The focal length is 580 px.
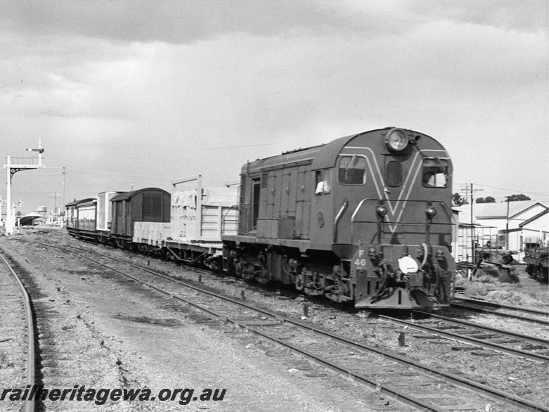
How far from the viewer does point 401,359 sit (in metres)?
8.01

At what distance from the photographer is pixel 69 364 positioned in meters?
7.65

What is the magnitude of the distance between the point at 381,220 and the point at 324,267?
6.22 feet

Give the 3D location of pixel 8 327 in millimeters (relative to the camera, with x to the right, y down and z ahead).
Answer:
(-4665, 2136, 10159)

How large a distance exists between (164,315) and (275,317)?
249 centimetres

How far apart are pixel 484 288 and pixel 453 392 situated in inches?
545

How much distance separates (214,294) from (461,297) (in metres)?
7.09

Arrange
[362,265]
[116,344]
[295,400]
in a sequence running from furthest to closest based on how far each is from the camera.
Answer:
[362,265], [116,344], [295,400]

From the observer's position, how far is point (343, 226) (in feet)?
39.2

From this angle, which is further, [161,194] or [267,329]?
[161,194]

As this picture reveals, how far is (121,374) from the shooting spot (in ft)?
23.3

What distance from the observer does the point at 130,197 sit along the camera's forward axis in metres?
32.2

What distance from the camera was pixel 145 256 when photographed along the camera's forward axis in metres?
30.1

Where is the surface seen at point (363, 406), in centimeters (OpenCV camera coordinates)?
(97, 217, 630)

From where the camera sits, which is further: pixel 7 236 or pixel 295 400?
pixel 7 236

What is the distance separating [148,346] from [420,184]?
6651 mm

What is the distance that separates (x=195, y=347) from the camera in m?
9.10

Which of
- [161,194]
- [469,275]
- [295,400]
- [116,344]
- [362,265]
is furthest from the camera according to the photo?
[161,194]

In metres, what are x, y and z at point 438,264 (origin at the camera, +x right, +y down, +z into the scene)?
(3.29, 1.18, 11.66)

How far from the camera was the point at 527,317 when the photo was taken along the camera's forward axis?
1229 cm

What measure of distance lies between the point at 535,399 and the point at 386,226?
5.82m

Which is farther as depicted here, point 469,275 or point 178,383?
point 469,275

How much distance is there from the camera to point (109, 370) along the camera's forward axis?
7.31 metres
